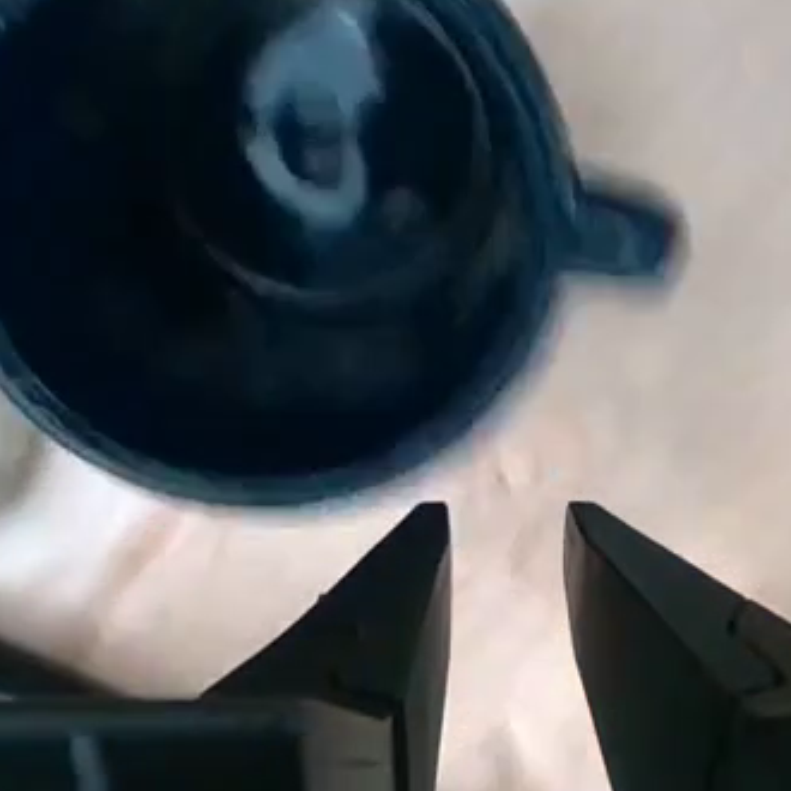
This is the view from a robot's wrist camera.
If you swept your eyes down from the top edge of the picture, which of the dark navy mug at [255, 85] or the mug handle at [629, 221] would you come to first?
The dark navy mug.
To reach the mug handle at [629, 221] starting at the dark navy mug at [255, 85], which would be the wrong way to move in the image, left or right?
Left.
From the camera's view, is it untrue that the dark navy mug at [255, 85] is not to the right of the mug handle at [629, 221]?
No.
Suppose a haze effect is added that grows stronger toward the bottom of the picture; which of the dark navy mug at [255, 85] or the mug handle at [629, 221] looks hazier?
The mug handle.
